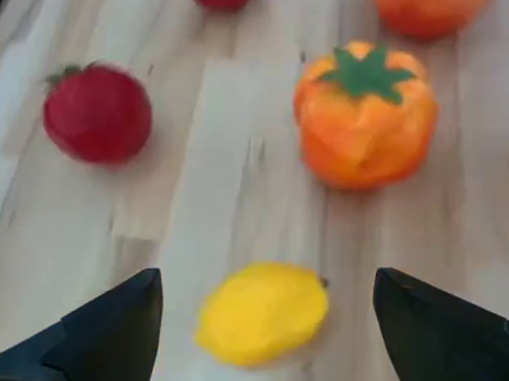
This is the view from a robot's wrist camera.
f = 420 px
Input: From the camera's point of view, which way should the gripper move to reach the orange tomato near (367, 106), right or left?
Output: right
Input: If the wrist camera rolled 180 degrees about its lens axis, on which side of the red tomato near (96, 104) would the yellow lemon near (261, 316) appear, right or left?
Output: left
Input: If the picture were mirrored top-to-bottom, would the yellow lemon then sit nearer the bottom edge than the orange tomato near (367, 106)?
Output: no
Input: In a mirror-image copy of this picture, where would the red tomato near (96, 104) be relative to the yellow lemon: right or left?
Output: right
